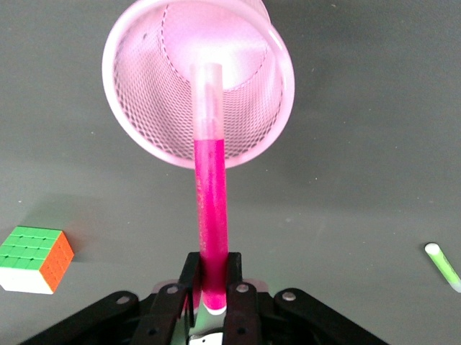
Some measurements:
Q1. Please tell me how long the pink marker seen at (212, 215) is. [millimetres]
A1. Roughly 133 mm.

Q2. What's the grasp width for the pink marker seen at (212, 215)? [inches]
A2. 0.6 in

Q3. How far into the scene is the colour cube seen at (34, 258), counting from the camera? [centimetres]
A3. The depth is 33.6 cm.

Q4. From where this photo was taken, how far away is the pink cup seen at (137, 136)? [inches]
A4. Roughly 5.9 in.

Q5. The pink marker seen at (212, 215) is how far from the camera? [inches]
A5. 5.6 in from the camera.

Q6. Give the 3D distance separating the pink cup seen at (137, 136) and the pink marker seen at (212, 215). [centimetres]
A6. Straight line: 5.8 cm.

